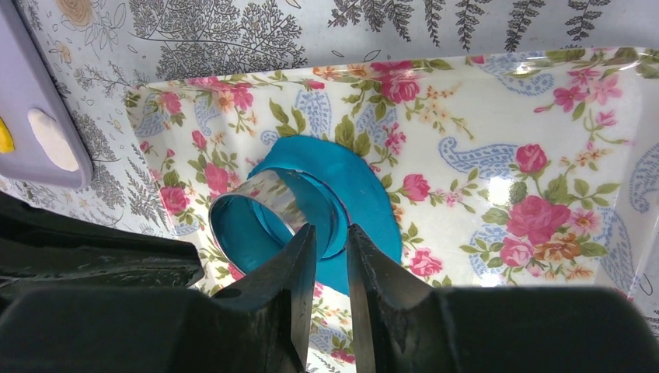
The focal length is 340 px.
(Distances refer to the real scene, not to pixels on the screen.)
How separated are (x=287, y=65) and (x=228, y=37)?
0.042 metres

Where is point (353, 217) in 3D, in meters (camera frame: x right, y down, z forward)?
(0.012, 0.016, 0.200)

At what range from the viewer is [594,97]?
0.125 m

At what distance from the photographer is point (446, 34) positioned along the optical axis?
138 millimetres

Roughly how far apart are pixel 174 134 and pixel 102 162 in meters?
0.126

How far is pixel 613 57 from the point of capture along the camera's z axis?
0.389 ft

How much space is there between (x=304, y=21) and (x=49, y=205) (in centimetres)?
45.2

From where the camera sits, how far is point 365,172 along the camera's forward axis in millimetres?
184

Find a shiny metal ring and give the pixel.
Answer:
(269,186)

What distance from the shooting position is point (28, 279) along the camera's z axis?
0.122 meters

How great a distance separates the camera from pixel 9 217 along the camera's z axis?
13.6 centimetres

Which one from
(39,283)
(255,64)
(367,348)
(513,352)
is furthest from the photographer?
(255,64)

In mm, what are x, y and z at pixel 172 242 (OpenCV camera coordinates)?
(-90, 29, 187)

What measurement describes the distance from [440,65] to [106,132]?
0.943 feet

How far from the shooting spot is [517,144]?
14.5 centimetres

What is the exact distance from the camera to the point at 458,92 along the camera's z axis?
0.146 meters

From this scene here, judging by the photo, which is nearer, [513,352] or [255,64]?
[513,352]

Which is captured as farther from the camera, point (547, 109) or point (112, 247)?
point (112, 247)
